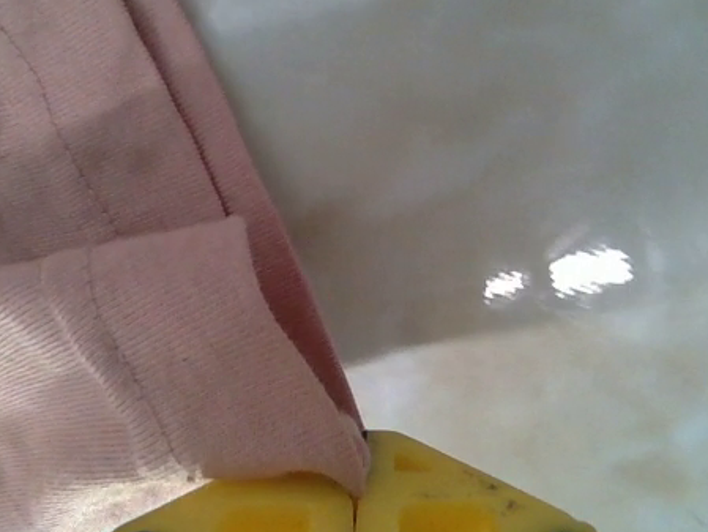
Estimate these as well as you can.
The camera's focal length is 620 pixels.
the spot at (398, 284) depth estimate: 4 inches
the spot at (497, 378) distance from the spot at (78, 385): 3 inches
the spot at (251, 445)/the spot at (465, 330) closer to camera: The spot at (251, 445)
